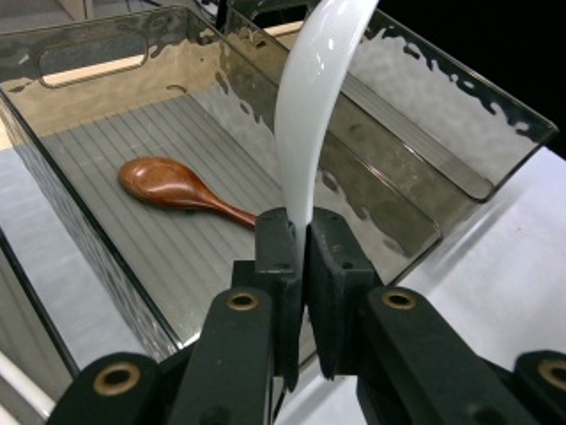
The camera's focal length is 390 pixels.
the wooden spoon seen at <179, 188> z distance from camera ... 0.264 m
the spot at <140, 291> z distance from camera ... 0.153 m
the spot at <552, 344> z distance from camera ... 0.288 m
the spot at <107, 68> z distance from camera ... 0.290 m
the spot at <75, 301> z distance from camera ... 0.213 m
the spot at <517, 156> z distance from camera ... 0.348 m
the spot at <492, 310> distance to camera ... 0.292 m
